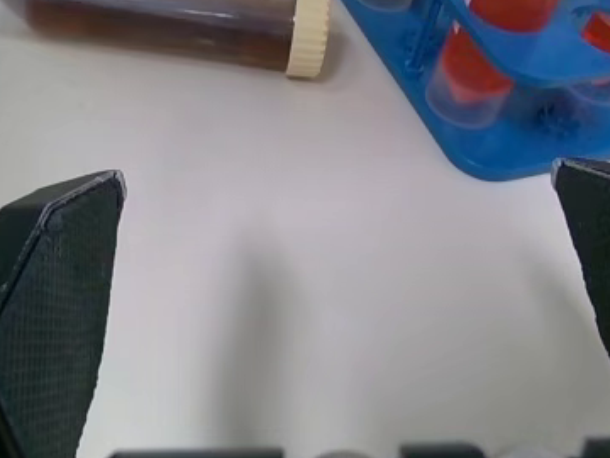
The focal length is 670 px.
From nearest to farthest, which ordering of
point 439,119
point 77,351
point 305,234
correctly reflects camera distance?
point 77,351, point 305,234, point 439,119

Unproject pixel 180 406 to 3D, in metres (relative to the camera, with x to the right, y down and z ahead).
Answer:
(-0.027, 0.039, 0.150)

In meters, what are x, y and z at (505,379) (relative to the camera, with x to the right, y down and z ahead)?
(0.050, 0.037, 0.171)

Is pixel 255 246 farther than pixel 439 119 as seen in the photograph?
No

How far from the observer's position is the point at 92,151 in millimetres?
191

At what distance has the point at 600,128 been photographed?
0.781 ft

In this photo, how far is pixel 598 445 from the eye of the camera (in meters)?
0.052

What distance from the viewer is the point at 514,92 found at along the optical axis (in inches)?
9.09

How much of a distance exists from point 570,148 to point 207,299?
5.39 inches

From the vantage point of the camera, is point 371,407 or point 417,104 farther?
point 417,104

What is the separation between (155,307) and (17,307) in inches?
3.87

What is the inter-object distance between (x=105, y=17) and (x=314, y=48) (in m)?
0.068

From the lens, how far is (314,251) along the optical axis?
0.184 metres

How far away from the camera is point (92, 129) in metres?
0.196

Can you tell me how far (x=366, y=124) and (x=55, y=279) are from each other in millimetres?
160

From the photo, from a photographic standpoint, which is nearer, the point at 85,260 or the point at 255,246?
the point at 85,260

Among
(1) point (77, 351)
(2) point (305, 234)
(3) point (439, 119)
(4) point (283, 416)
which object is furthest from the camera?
(3) point (439, 119)

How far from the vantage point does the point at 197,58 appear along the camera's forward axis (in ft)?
0.740

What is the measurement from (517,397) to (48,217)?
13.0cm

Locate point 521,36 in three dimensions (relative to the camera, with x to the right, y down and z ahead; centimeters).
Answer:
(6.5, -5.8, 19.9)

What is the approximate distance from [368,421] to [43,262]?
10.3cm

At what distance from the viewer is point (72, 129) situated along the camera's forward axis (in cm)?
19.5

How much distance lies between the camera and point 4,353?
2.48 inches
